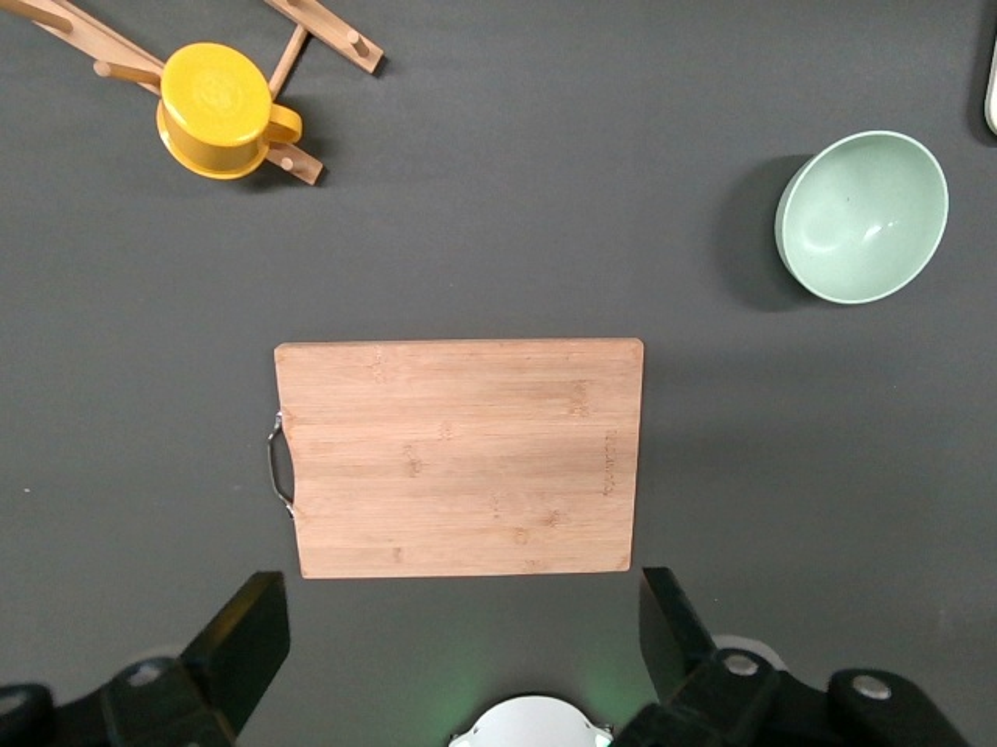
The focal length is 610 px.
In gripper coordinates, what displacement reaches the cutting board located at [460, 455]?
0.031 metres left / 0.044 metres down / 0.403 metres forward
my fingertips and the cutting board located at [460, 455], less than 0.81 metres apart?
yes
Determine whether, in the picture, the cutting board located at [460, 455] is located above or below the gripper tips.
above
